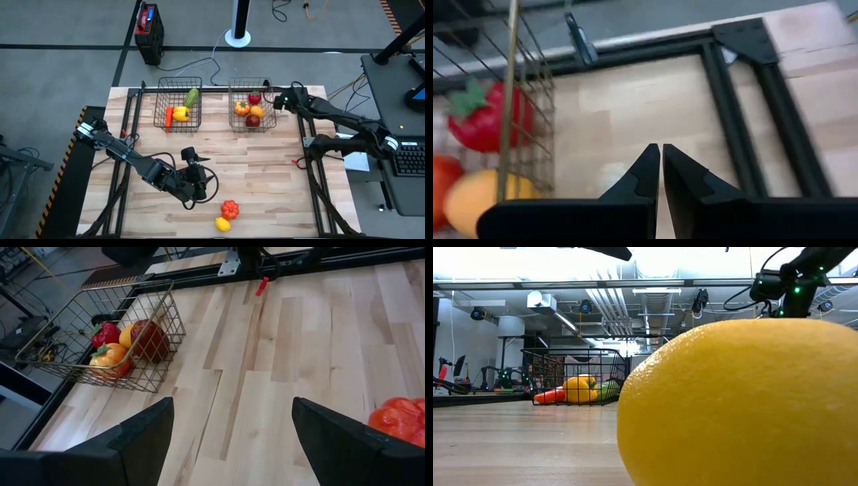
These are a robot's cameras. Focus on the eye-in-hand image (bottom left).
Of the spot at pixel (103,267) and the spot at pixel (332,320), the one in front from the camera's view is the spot at pixel (332,320).
The 3D distance between the spot at pixel (170,328) and the spot at pixel (332,320) comes to 34.4 cm.
The dark red apple at (149,339) sits 40.6 cm from the camera.
